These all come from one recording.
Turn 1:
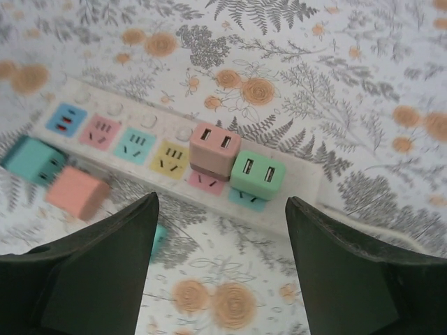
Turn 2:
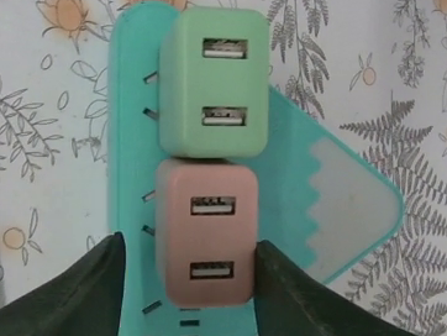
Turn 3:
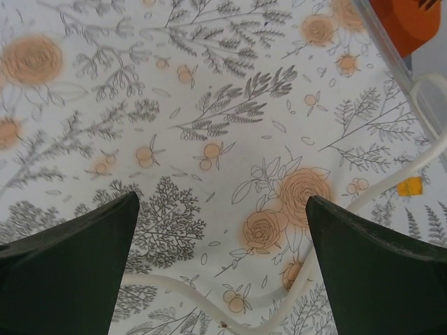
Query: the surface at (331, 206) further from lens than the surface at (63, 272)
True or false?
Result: true
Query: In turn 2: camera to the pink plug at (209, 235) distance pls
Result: 5.2 inches
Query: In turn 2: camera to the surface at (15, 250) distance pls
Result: 7.3 inches
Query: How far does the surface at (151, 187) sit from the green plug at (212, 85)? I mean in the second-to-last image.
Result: 2.2 inches
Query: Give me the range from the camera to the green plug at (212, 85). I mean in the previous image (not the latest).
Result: 5.1 inches
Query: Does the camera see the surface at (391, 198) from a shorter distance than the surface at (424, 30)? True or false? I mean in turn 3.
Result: true
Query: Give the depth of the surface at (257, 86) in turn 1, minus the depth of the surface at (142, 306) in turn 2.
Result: 6.5 inches
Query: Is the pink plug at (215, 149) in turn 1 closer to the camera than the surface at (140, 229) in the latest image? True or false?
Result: false
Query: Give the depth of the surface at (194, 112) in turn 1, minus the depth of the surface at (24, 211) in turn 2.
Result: 5.6 inches
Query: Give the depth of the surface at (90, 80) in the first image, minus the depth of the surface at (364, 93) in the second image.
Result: 3.7 inches
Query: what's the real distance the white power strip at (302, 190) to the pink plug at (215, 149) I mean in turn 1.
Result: 3.8 inches
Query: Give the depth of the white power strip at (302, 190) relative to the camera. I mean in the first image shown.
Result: 10.2 inches
